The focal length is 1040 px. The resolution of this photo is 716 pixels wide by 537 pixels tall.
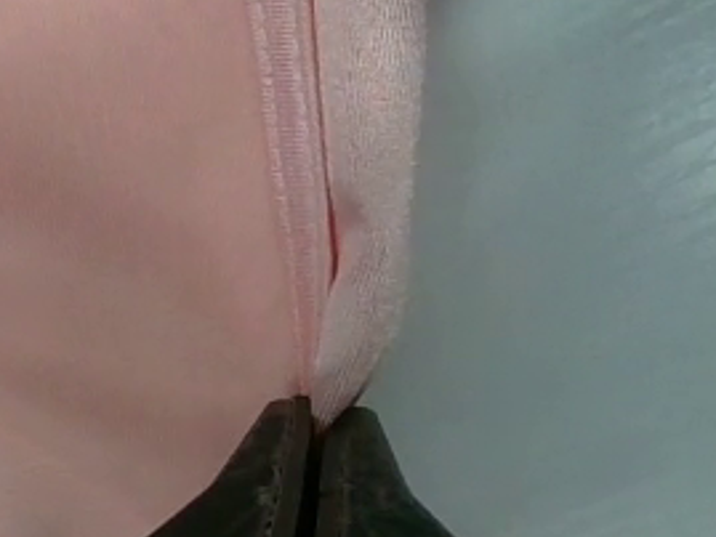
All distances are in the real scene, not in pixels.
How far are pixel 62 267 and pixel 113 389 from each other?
0.02 meters

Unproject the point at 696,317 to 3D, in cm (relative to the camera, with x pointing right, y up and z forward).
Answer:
(4.8, -0.7, 14.7)

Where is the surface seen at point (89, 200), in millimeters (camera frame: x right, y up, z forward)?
(-38, 9, 148)

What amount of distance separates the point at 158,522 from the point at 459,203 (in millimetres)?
70

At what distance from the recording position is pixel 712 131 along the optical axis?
5.47 inches

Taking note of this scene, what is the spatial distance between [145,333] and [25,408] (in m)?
0.02

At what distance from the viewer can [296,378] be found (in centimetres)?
15.4

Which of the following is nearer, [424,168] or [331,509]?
[331,509]

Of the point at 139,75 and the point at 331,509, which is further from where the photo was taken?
the point at 139,75

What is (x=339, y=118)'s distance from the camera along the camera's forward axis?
137 millimetres

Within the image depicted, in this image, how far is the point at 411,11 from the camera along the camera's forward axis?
0.436 feet

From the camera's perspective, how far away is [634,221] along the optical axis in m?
0.14

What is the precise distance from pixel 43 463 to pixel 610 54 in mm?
104

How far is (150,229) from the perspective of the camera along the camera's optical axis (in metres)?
0.15

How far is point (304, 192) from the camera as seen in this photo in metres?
0.14

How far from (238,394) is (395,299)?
28mm

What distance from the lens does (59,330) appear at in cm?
15.4

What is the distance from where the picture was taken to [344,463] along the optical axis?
0.12 meters

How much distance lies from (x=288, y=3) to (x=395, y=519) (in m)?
0.07

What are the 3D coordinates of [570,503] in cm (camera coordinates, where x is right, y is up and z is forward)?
(3.2, -3.6, 15.7)
